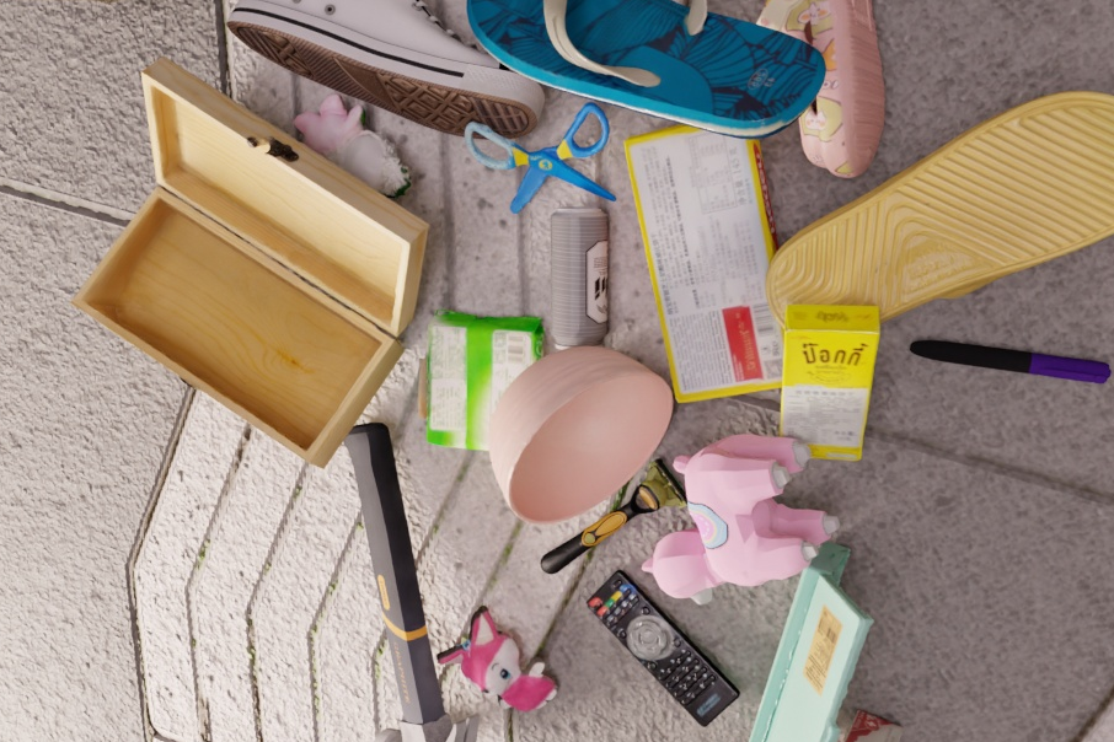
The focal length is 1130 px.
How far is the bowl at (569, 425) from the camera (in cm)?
85.2
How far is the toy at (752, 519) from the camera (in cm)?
84.6
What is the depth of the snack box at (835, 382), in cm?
78.7
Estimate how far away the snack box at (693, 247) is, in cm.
83.0
